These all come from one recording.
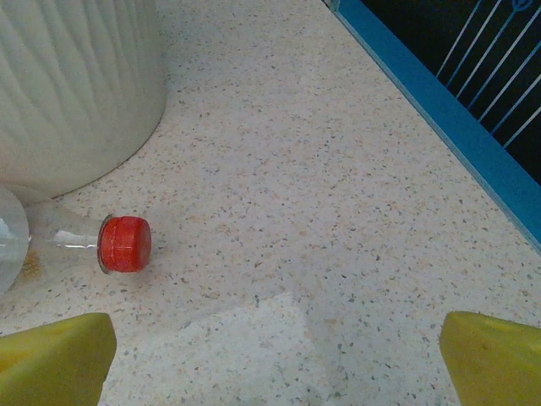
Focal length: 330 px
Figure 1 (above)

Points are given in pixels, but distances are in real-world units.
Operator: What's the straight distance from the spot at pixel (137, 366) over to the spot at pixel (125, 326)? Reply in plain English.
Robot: Around 23 mm, point to point.
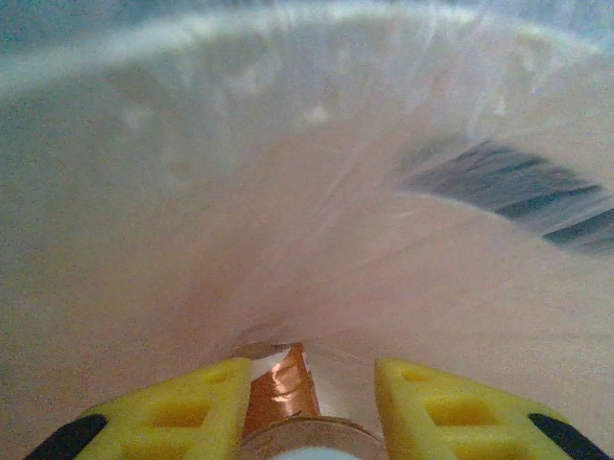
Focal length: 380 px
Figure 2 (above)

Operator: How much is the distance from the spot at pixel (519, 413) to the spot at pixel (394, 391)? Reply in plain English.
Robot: It comes to 21 mm.
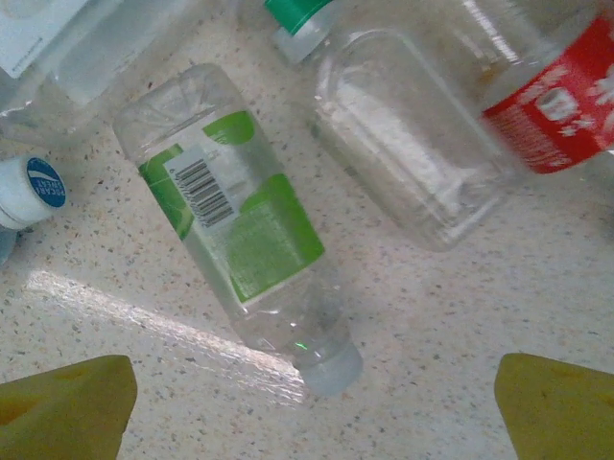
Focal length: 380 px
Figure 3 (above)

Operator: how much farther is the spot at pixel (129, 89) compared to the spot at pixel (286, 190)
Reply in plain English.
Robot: It's 33 mm deeper.
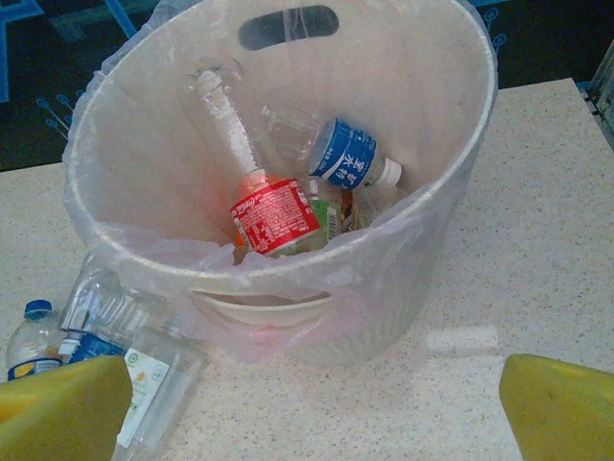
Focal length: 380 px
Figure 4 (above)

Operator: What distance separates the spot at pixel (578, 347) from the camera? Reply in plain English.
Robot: I'd estimate 385 mm.
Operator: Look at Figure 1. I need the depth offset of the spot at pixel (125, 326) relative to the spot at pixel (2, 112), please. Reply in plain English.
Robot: By about 26 mm.
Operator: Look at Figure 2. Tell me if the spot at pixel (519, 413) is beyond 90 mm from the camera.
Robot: nope
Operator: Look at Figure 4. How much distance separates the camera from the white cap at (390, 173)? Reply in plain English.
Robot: It's about 396 mm away.
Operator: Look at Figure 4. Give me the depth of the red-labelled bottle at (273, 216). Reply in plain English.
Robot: Estimated at 286 mm.
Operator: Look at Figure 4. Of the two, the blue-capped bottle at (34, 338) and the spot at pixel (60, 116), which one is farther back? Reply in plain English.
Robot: The spot at pixel (60, 116) sits farther back.
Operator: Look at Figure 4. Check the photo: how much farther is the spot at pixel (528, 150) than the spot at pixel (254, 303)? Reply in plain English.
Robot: 302 mm.
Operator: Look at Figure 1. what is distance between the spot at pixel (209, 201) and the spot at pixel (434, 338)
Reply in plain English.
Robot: About 169 mm.
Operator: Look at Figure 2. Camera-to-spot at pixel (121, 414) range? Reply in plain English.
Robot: 62 mm, roughly.
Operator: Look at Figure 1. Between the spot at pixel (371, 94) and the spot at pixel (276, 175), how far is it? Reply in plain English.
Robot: Roughly 144 mm.
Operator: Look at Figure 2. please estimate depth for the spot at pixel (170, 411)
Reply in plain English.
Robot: Somewhere near 70 mm.
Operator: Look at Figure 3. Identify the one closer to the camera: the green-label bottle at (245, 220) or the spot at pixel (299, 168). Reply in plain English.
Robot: Looks like the green-label bottle at (245, 220).
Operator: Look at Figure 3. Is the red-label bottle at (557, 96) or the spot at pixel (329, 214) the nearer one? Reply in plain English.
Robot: The red-label bottle at (557, 96), I think.
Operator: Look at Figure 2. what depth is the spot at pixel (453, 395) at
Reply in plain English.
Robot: Roughly 71 mm.
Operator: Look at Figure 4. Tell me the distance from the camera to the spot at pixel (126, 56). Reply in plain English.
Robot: The camera is 277 mm from the spot at pixel (126, 56).
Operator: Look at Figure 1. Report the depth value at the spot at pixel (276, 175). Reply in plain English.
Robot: 256 mm from the camera.
